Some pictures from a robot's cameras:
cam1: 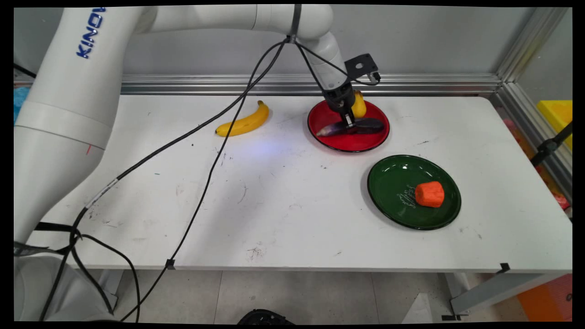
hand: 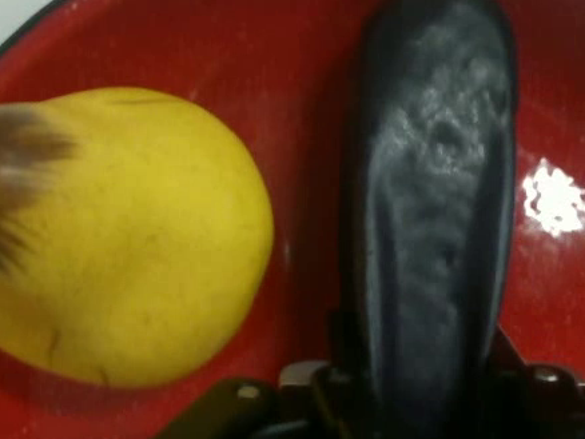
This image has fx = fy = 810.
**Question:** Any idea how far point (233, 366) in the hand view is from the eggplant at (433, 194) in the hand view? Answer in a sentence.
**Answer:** The Euclidean distance from point (233, 366) in the hand view to the eggplant at (433, 194) in the hand view measures 8.6 cm.

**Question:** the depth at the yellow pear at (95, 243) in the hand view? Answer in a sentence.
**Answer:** The camera's distance to the yellow pear at (95, 243) in the hand view comes out to 17.2 cm.

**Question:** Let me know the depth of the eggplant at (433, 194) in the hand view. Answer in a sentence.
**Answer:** The eggplant at (433, 194) in the hand view appears at a camera distance of 17.0 cm.

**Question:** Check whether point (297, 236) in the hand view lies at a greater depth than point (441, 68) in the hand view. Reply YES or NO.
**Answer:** YES

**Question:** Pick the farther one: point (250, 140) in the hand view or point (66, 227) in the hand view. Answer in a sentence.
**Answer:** Of point (250, 140) in the hand view and point (66, 227) in the hand view, the camera is farther from point (250, 140) in the hand view.

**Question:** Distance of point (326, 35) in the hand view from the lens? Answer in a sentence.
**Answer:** Judging by eye, point (326, 35) in the hand view is 21.9 cm from the camera.

